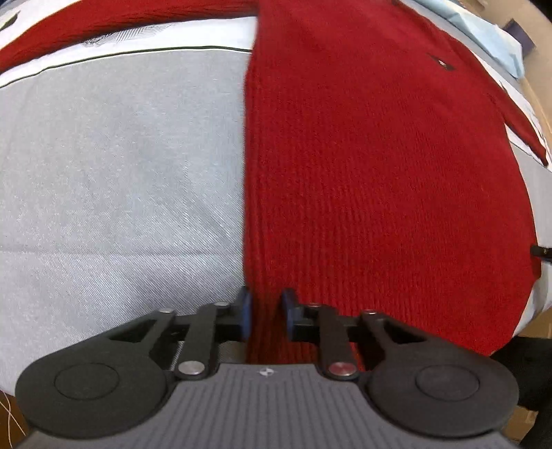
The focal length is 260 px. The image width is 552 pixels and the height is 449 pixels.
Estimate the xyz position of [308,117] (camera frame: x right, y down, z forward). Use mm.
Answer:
(30, -88, 183)

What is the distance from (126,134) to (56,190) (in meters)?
0.07

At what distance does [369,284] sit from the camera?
6.22 inches

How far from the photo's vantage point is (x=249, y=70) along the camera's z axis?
7.64 inches

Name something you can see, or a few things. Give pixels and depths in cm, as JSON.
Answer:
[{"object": "grey sheet", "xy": [121, 173], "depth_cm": 15.5}, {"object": "sweater", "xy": [380, 173], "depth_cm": 18.2}]

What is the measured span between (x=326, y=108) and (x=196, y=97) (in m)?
0.10

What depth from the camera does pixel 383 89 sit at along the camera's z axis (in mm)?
209

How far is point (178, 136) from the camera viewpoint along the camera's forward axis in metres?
0.17

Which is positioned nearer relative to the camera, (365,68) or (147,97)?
(147,97)

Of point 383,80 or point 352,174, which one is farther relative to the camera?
point 383,80

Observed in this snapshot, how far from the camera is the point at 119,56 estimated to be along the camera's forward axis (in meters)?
0.17

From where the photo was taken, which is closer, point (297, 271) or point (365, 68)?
point (297, 271)

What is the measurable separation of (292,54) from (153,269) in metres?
0.22

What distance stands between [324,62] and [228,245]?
19.0 cm

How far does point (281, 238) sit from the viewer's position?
0.513 ft

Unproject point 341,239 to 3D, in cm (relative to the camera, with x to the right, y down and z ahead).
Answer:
(4.6, 0.5, 16.1)

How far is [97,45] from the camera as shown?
0.17 m

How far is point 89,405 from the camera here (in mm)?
37
